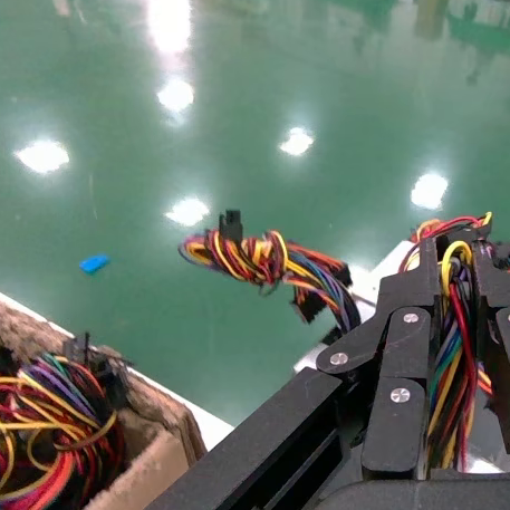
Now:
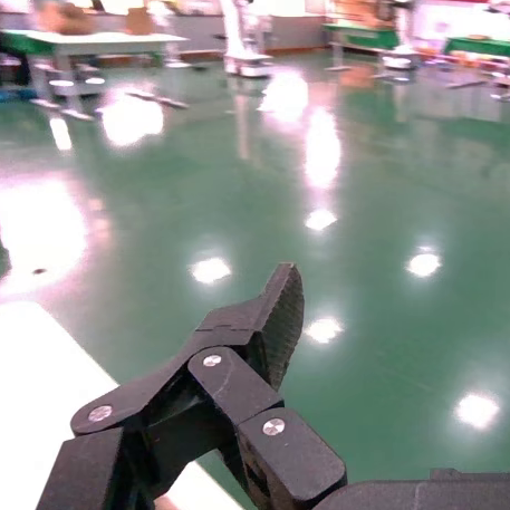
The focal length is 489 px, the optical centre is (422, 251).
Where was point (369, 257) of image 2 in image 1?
[230, 129]
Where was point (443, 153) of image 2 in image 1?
[311, 20]
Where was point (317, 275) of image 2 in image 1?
[174, 152]
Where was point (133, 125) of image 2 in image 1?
out of view
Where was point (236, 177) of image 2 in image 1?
[59, 36]
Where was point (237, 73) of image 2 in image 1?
out of view
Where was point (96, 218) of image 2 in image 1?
out of view
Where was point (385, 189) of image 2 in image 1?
[246, 57]
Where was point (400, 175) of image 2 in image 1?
[262, 42]
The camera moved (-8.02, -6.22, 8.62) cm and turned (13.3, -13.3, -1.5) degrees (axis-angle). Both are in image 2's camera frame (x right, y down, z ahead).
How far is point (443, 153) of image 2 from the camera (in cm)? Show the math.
In image 1: (311, 20)
Lens distortion: small
Without the rotation = (311, 20) rotated by (-13.3, 13.3, 1.5) degrees = (435, 150)
Parallax in x = 435 - 443 = -8 px, too small to triangulate
Depth ≈ 420.3 cm
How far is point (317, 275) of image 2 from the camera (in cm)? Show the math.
In image 1: (174, 152)
Lens distortion: small
Without the rotation = (174, 152) rotated by (-13.3, 13.3, 1.5) degrees = (308, 266)
Parallax in x = 308 - 317 = -9 px, too small to triangulate
Depth ≈ 233.1 cm
